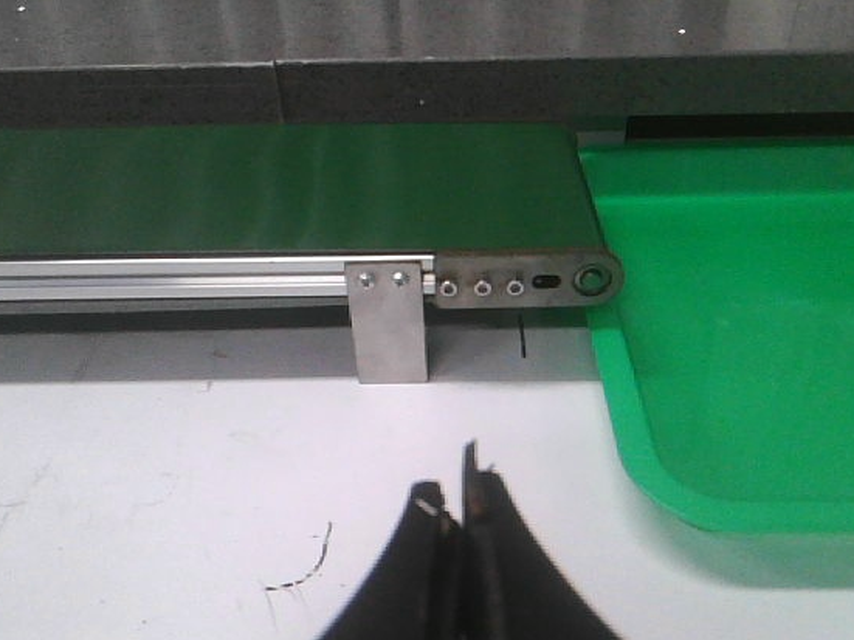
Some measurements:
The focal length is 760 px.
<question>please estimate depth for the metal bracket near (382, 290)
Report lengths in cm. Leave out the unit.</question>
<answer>33.4</answer>
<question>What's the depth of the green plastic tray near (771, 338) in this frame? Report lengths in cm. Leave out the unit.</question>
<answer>38.4</answer>
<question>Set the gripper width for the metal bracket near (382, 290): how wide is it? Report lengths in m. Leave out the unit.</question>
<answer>0.032</answer>
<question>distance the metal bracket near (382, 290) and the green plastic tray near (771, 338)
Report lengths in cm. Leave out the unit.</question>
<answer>19.9</answer>
